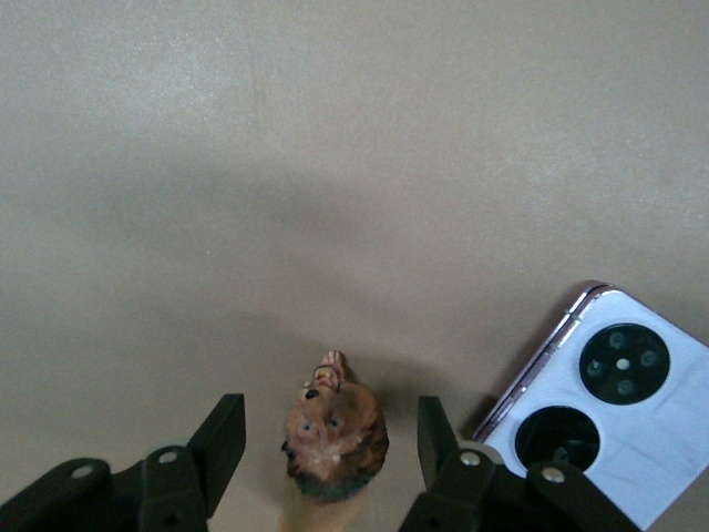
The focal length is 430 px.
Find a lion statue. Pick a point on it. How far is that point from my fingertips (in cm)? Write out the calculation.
Where the fingertips would meet: pixel (330, 433), depth ≈ 16.4 cm
Lion statue: pixel (334, 441), depth ≈ 11.7 cm
Ahead = object depth - fingertip depth = 11.7 - 16.4 = -4.7 cm
Right of the fingertips ≈ 0.4 cm
Down from the fingertips ≈ -1.5 cm
Total distance = √(ahead² + right² + down²) = √((-4.7)² + 0.4² + (-1.5)²) = 4.9 cm
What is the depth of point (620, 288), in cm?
16.1
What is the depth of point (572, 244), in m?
0.170
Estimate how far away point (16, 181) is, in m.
0.195
